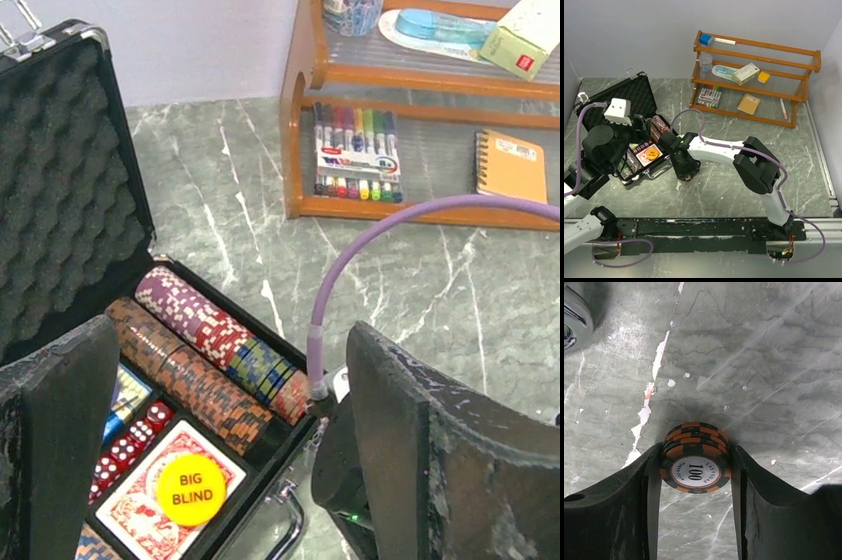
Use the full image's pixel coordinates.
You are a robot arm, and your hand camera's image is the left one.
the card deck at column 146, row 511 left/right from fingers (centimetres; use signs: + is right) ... -7.0
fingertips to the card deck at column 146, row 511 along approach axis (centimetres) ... 2.2
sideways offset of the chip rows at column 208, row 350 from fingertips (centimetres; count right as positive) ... -3.2
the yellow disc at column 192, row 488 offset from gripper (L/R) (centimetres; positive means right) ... -3.8
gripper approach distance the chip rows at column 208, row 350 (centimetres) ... 14.3
